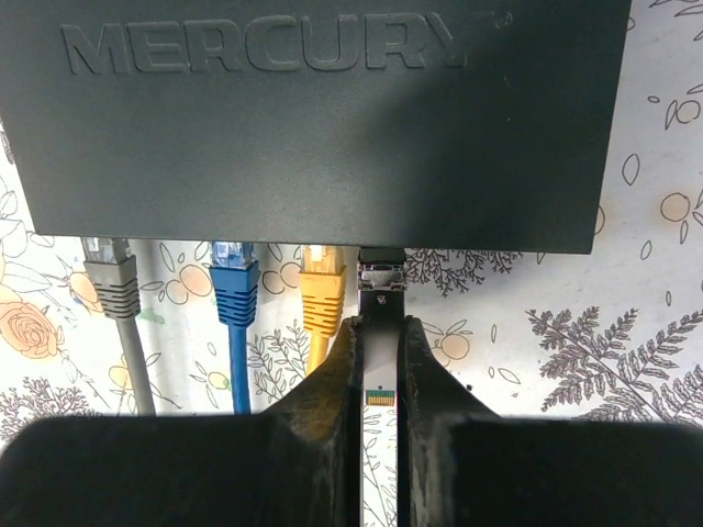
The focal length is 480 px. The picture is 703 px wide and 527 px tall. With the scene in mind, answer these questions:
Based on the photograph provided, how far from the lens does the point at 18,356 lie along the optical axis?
20.7cm

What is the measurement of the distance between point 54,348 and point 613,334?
214 mm

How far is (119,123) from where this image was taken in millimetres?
114

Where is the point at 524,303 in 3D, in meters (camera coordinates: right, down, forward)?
(0.057, 0.013, 0.151)

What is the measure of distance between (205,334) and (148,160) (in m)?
0.08

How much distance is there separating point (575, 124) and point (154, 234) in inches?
4.14

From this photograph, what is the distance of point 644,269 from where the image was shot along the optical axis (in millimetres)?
139

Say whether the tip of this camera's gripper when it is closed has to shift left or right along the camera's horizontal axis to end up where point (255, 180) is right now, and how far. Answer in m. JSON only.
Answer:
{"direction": "left", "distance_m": 0.032}

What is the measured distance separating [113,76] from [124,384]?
0.14 metres

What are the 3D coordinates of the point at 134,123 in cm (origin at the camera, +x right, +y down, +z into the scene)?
(-5.0, -3.3, 11.4)

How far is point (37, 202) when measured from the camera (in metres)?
0.13

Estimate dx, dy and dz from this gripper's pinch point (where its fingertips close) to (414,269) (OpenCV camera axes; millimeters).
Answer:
(11, -18, 6)

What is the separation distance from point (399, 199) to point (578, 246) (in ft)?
0.15

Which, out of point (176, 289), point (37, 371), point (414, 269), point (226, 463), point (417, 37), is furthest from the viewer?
point (37, 371)

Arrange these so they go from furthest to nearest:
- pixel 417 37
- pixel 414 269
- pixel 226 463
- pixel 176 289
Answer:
1. pixel 176 289
2. pixel 414 269
3. pixel 417 37
4. pixel 226 463

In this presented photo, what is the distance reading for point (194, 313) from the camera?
0.18 metres

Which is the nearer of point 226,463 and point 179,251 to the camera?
point 226,463

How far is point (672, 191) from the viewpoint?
129 millimetres

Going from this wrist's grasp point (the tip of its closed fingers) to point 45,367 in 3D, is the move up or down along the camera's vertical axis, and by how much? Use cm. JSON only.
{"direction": "down", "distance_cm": 2.4}

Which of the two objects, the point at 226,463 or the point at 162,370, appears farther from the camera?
the point at 162,370

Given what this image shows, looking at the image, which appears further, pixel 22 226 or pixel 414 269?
pixel 22 226

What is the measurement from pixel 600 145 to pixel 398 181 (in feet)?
0.15

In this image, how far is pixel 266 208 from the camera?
0.12m

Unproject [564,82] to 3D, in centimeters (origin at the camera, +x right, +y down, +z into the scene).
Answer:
(4.5, -3.9, 9.8)

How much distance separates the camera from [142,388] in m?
0.18

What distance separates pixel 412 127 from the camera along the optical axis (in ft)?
0.34

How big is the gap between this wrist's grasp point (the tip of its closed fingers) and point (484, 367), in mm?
43
